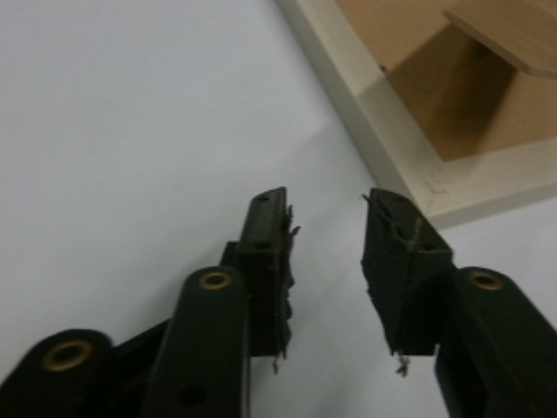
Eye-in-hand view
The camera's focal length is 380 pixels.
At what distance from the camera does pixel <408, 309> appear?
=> 7.8 cm.
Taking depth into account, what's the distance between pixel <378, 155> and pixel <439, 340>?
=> 12.0 cm.
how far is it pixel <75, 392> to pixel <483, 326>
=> 6.1 cm.
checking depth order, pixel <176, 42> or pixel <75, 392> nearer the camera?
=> Pixel <75, 392>.
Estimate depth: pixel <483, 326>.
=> 5.9 cm.
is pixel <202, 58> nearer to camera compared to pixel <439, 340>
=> No.
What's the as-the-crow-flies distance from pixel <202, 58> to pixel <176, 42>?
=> 1.9 cm.
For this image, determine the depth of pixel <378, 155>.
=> 18.4 cm.
